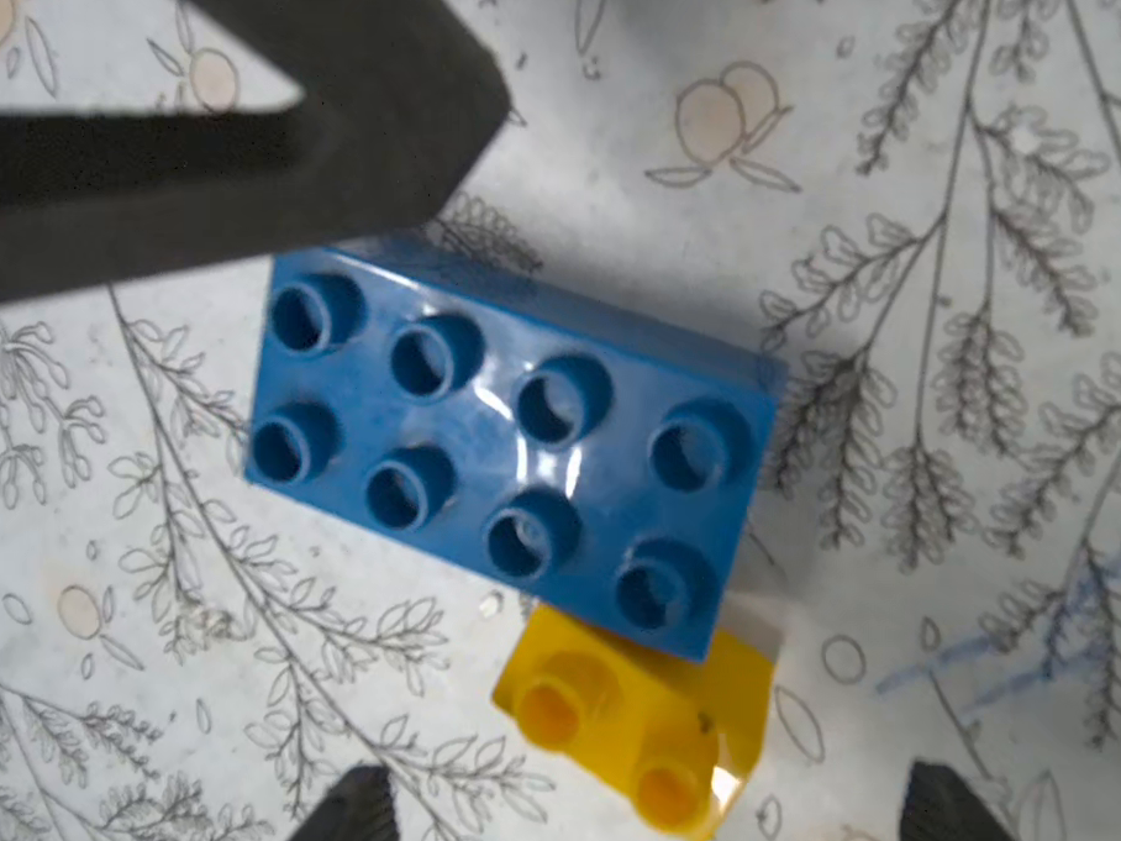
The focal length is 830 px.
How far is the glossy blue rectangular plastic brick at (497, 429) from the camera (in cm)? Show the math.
Real size ≈ 6.3 cm
Opposite edges: (261, 348), (747, 516)
Size in pixels = √((747 − 261)² + (516 − 348)²) = 514 px
Distance = focal length × real size ÷ size in pixels = 830 × 6.3 ÷ 514 = 10.2 cm
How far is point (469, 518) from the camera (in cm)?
10.2
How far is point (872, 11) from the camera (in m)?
0.10
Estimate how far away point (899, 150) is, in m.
0.10
